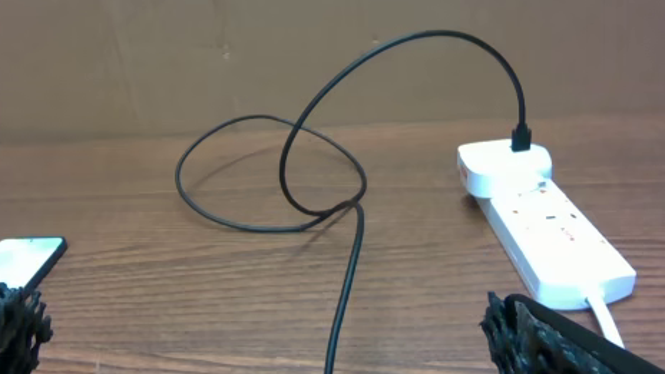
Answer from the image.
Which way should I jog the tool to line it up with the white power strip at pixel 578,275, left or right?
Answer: From what I can see, right.
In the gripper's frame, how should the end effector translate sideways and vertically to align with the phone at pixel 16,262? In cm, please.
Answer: In the tool frame, pointing the fingers straight at the phone at pixel 16,262 calls for a shift of 23.6 centimetres to the left and 20.2 centimetres down.
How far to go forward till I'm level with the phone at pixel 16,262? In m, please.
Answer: 0.266 metres ahead.
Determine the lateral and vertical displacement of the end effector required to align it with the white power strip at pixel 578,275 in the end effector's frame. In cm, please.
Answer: Go 20.1 centimetres to the right and 13.4 centimetres down.
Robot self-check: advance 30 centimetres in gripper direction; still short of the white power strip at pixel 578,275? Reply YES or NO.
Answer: NO.
